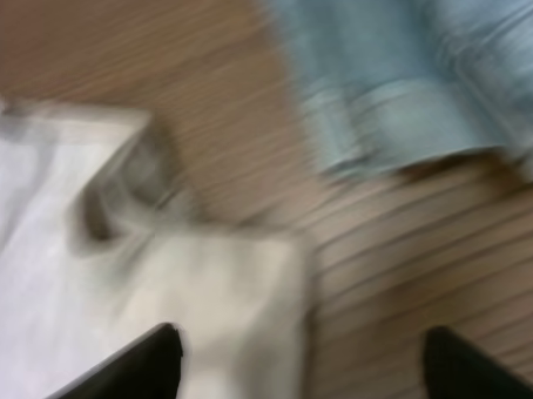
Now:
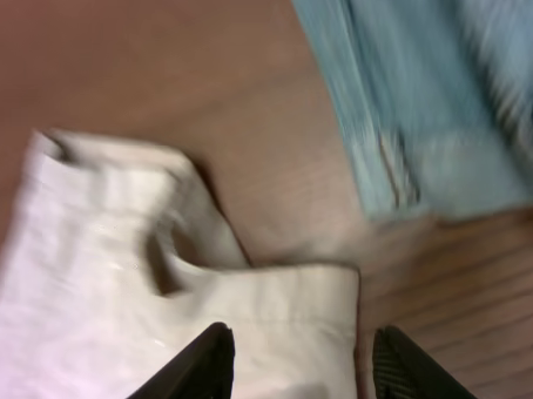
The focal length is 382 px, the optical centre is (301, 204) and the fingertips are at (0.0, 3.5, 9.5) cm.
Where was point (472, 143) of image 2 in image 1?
[418, 92]
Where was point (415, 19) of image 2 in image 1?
out of view
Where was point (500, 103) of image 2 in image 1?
[440, 44]
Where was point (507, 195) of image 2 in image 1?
[457, 141]
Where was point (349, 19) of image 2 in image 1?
out of view
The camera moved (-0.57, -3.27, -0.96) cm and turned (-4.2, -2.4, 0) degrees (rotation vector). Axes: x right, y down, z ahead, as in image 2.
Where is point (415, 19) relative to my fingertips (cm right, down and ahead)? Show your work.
In image 1: out of view, so can't triangulate
Estimated depth ≈ 16.8 cm
Right of the camera = (x − centre x) × depth ÷ focal length = (415 − 301) × 16.8 ÷ 382 = 5.0 cm
Down from the camera = (y − centre y) × depth ÷ focal length = (19 − 204) × 16.8 ÷ 382 = -8.1 cm
Offset = (right, down, depth) − fingertips = (5.0, -8.1, 16.8) − (0.0, 3.5, 9.5) = (5.0, -11.6, 7.3) cm
Is that point where the fingertips would close? no
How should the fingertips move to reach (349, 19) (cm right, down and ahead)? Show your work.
In image 1: out of view, so can't triangulate
Estimated depth ≈ 18.0 cm
Right of the camera = (x − centre x) × depth ÷ focal length = (349 − 301) × 18.0 ÷ 382 = 2.3 cm
Down from the camera = (y − centre y) × depth ÷ focal length = (19 − 204) × 18.0 ÷ 382 = -8.7 cm
Offset = (right, down, depth) − fingertips = (2.3, -8.7, 18.0) − (0.0, 3.5, 9.5) = (2.3, -12.2, 8.5) cm
Is that point where the fingertips would close? no
